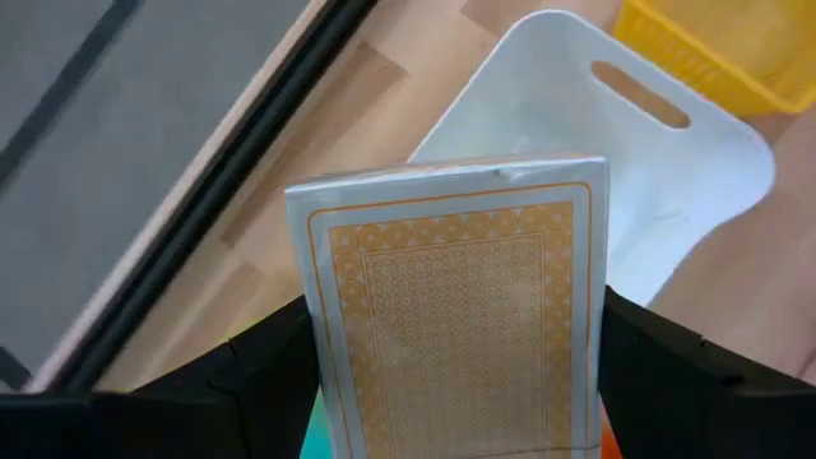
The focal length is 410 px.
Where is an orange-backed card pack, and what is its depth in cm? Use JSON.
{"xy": [460, 318], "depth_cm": 8.8}
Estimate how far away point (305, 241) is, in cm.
8.3
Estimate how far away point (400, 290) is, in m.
0.09
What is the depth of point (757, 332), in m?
0.25
